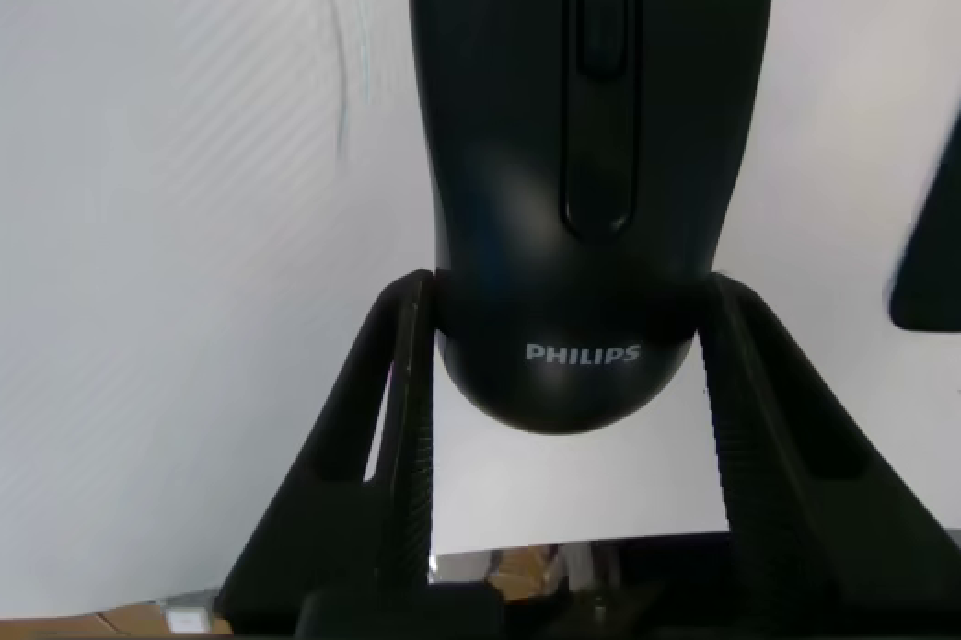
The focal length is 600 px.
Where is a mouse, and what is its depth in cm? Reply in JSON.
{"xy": [588, 81], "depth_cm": 8.7}
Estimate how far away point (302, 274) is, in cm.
21.1
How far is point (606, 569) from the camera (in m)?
0.30
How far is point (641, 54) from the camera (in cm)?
8.7
